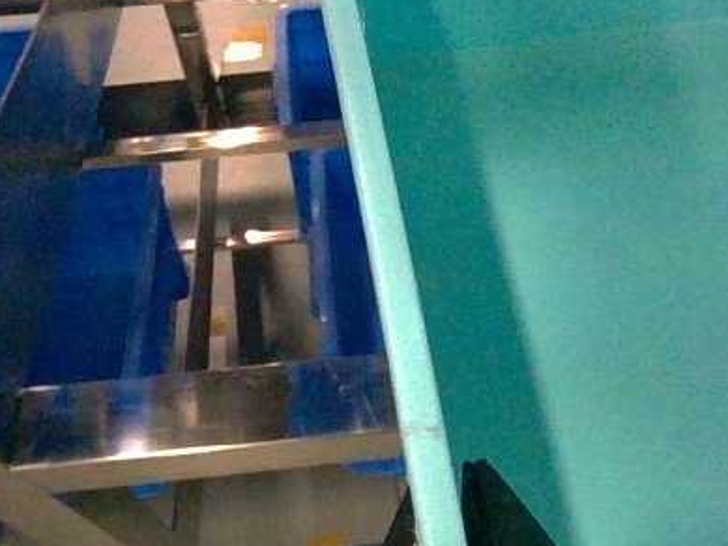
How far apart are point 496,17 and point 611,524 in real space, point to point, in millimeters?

Roughly 128 millimeters.

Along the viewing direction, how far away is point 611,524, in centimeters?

Roughly 15.7 centimeters.

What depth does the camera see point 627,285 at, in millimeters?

Roughly 180 millimeters.

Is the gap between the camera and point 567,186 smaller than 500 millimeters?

Yep.

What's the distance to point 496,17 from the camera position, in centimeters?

Roughly 20.0 centimeters.

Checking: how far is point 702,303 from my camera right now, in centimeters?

Roughly 17.8 centimeters.

